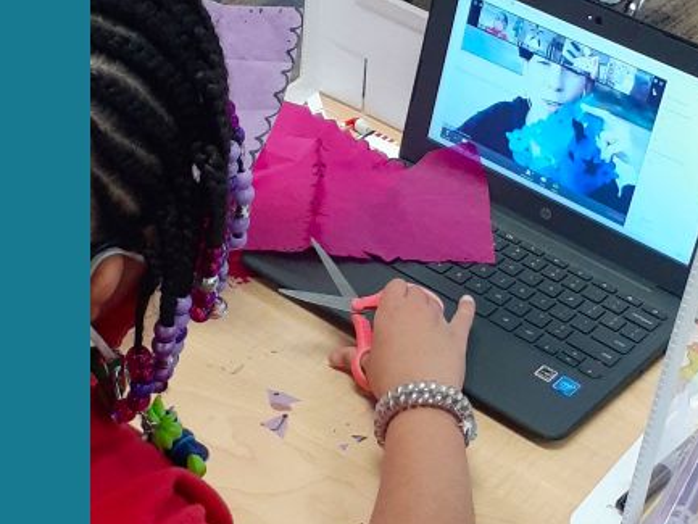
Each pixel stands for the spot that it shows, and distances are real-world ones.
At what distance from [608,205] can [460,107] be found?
19 cm

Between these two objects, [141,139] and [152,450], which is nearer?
[141,139]

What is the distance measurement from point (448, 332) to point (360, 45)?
1.53 feet

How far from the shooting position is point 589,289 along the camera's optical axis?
3.74 ft

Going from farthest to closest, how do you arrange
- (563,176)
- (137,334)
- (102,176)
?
(563,176)
(137,334)
(102,176)

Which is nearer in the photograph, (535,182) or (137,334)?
(137,334)

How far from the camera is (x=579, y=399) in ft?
3.39

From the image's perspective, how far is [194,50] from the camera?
686 mm

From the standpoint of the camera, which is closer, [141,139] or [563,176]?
[141,139]

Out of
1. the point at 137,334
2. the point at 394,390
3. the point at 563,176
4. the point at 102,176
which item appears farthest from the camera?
the point at 563,176

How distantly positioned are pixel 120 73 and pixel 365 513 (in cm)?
46

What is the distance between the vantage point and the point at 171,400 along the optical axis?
41.0 inches

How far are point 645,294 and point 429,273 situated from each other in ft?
0.67

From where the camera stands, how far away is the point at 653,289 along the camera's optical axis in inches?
45.0

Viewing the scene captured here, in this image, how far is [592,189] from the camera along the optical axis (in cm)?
117

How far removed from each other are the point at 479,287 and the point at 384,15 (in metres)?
0.38

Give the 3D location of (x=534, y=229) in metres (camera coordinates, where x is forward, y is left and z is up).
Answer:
(1.22, -0.19, 0.03)

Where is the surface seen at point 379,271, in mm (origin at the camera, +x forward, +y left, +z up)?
(1167, -29, -9)

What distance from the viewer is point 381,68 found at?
4.58 feet

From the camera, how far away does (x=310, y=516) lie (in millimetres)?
949

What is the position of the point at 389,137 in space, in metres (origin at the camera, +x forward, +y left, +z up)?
(1.39, -0.05, 0.14)

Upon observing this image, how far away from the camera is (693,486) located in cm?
83

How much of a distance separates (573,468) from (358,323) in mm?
232
